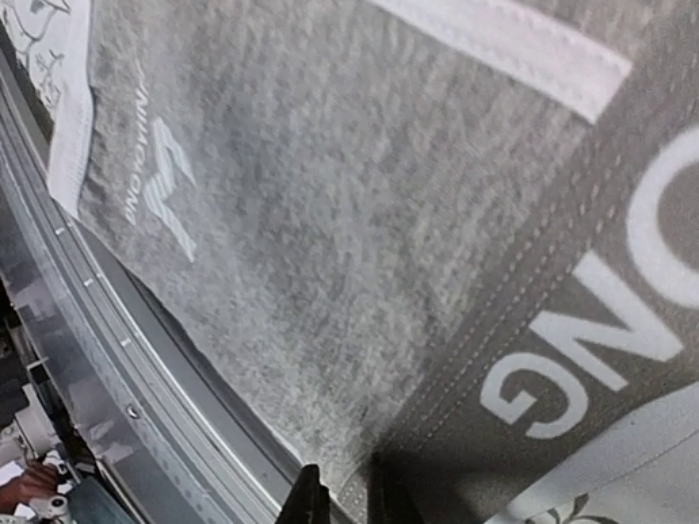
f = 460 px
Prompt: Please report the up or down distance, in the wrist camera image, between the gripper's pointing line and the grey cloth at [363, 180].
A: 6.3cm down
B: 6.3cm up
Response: B

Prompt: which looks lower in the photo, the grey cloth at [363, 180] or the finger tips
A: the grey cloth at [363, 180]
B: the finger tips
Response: B

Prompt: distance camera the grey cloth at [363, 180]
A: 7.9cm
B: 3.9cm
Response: A

